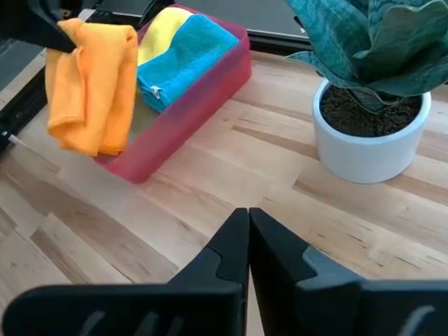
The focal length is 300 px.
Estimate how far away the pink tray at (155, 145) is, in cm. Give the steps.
Real size ~ 25.4 cm
Edge pixels: (123, 178), (245, 29)
Size in the image = sqrt((245 - 123)**2 + (178 - 29)**2) = 193 px
Depth = focal length * real size / size in the image = 300 * 25.4 / 193 = 39.5 cm
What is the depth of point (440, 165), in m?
0.294
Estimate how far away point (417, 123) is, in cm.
25.0
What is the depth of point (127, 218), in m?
0.387
